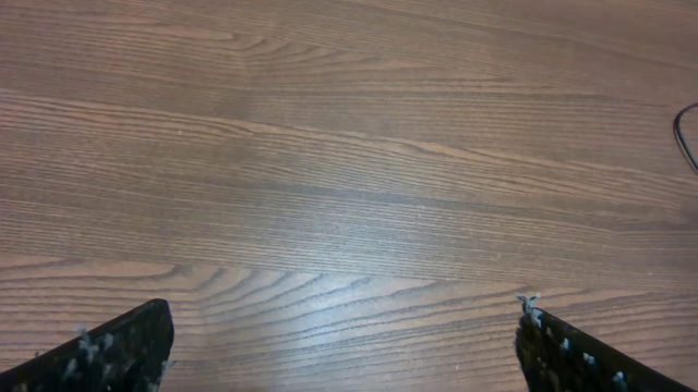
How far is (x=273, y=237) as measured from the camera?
0.35 metres

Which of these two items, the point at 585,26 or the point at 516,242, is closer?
the point at 516,242

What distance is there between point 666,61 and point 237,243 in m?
0.72

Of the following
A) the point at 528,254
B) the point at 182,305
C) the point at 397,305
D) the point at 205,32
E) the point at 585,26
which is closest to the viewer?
the point at 182,305

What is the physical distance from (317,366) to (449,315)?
0.14 meters

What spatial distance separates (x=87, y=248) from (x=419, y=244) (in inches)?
12.36

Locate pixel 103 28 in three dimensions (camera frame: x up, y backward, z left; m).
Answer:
(0.191, -0.398, 0.281)

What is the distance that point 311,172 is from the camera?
1.254ft

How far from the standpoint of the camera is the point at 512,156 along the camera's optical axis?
1.450 feet

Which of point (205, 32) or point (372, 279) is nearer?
point (372, 279)

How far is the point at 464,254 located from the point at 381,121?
0.589 feet

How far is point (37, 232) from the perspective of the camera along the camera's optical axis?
311mm

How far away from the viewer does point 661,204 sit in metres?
0.46

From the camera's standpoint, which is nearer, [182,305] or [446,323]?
[182,305]

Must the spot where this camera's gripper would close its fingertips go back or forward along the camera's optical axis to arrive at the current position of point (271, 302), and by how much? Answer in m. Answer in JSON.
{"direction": "forward", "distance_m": 0.232}

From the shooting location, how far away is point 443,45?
1.606 feet

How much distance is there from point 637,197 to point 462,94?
0.866 feet

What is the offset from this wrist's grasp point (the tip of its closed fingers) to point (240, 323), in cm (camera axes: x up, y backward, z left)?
(-8.0, -22.0, 9.7)

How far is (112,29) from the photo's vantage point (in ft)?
1.31

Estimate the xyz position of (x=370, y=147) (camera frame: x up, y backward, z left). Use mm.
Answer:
(57, -407, -23)

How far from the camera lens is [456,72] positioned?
0.47 m

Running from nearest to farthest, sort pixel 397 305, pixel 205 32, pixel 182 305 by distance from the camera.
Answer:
pixel 182 305, pixel 397 305, pixel 205 32

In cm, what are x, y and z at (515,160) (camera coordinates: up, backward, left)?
(4.5, -44.0, -20.6)

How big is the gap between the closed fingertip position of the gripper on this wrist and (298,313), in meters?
0.25

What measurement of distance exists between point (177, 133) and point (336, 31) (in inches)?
9.49

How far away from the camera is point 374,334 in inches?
13.15

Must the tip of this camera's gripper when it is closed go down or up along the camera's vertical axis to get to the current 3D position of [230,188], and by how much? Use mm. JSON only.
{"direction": "up", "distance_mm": 42}
